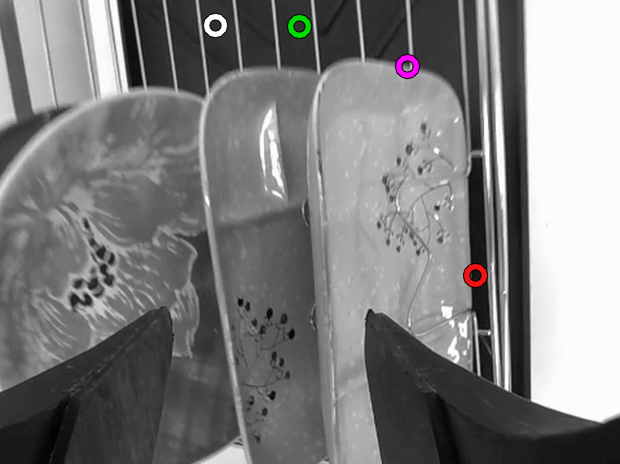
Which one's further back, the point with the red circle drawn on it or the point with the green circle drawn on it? the point with the green circle drawn on it
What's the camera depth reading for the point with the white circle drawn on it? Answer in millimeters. ~381 mm
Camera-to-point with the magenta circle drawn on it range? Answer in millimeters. ~340 mm
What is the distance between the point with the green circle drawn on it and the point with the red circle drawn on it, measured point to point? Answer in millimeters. ~212 mm
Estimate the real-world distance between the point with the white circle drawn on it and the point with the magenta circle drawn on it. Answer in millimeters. ~147 mm
